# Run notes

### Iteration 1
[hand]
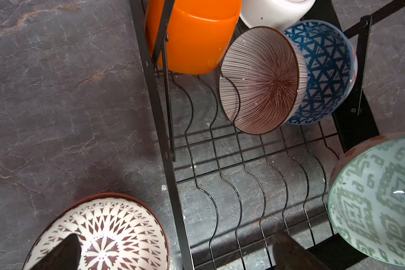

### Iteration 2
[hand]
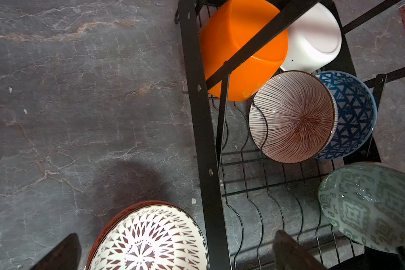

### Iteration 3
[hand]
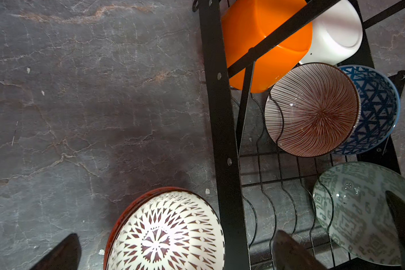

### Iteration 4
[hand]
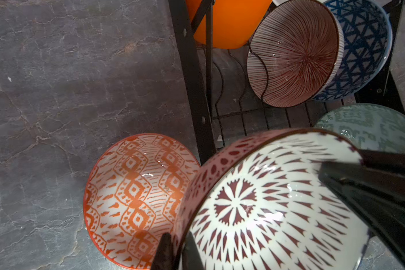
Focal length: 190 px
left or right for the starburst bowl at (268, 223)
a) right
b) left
a
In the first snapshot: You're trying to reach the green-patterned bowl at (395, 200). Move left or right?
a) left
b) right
b
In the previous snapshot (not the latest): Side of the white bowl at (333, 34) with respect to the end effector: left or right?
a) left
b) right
b
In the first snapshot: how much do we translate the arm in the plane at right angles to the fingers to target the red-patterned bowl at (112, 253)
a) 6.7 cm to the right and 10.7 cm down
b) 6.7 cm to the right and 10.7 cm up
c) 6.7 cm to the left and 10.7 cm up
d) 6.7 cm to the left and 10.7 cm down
d
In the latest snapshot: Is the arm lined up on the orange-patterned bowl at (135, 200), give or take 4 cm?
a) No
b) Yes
a
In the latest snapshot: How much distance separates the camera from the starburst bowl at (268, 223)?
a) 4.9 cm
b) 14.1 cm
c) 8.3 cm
b
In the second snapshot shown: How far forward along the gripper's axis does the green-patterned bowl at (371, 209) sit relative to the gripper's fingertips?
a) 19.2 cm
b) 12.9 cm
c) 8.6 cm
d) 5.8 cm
b
